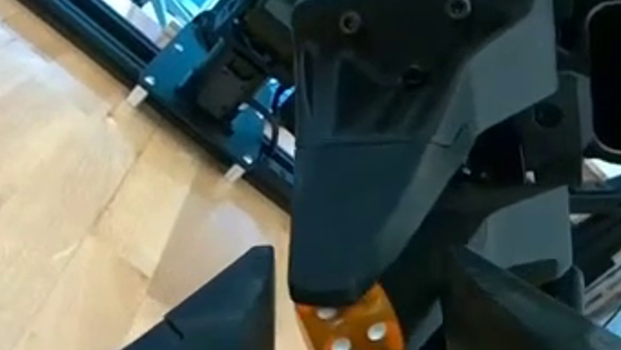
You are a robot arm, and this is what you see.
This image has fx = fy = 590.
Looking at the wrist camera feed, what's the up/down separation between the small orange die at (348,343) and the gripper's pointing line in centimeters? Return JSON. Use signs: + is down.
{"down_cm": 0.8}
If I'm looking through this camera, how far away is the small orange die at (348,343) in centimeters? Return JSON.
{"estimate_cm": 10.2}
